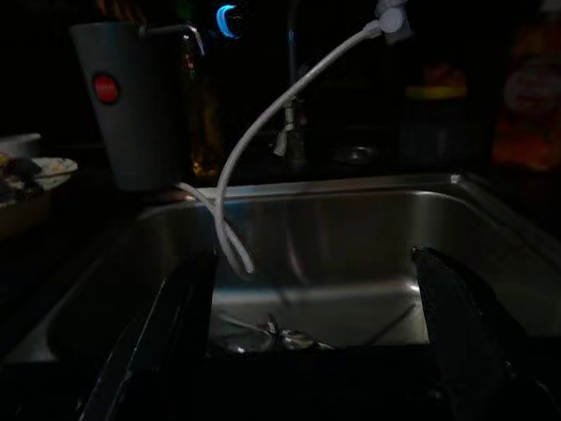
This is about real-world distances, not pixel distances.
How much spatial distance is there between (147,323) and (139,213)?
559 mm

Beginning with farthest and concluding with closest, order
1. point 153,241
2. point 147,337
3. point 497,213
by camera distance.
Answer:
point 153,241, point 497,213, point 147,337

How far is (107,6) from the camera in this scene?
2.079 ft

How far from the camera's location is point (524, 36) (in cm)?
52.4

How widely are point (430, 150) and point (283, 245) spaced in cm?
29.2

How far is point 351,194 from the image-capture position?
1.965ft

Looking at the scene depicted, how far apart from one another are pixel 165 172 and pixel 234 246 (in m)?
0.163

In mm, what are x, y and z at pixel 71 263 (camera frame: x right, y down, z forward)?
(-233, 59, 426)

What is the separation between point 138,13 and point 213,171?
0.293 metres

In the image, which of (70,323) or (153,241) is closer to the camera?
(70,323)

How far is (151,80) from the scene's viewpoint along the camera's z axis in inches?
21.89

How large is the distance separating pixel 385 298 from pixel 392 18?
41.7 cm

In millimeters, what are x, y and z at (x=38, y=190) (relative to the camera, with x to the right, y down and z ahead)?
(-294, -24, 465)

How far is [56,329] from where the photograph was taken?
0.364 m

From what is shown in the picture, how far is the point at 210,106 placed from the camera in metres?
0.619

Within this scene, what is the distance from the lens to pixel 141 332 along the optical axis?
0.073 m

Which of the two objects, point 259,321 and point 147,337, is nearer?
point 147,337

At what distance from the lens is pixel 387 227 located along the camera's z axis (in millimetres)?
605

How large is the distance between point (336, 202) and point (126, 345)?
1.790 feet

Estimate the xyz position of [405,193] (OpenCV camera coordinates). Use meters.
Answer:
(0.197, -0.027, 0.591)

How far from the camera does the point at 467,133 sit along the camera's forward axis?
61.6cm

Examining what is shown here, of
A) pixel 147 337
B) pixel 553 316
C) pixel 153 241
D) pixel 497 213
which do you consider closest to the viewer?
pixel 147 337
